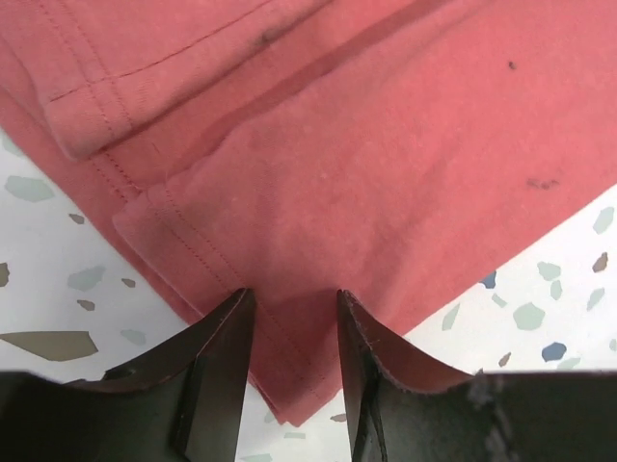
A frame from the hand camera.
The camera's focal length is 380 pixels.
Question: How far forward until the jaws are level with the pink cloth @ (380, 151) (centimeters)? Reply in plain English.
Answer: The along-axis distance from the fingertips to the pink cloth @ (380, 151) works out to 4.0 cm.

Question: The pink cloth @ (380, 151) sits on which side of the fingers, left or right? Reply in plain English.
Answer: For alignment with the pink cloth @ (380, 151), the direction of travel is right.

